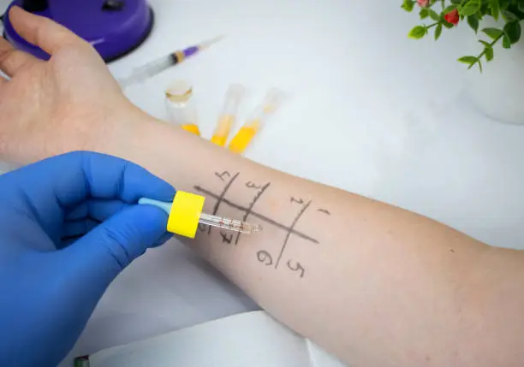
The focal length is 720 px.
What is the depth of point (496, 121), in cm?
47.7
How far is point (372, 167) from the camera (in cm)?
46.1
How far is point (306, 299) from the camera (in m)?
0.381
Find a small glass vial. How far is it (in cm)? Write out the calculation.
Location: (182, 107)
Edge pixels: (175, 82), (192, 133)
Apparent size = sqrt((192 - 175)**2 + (133 - 82)**2) = 54 px
Real size ~ 3.7 cm
Depth = focal length * real size / apparent size = 720 * 3.7 / 54 = 49.3 cm
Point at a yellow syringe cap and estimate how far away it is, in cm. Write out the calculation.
Location: (185, 214)
Edge pixels: (180, 234), (191, 193)
Apparent size = sqrt((191 - 180)**2 + (234 - 193)**2) = 42 px
Real size ~ 2.2 cm
Depth = focal length * real size / apparent size = 720 * 2.2 / 42 = 37.7 cm
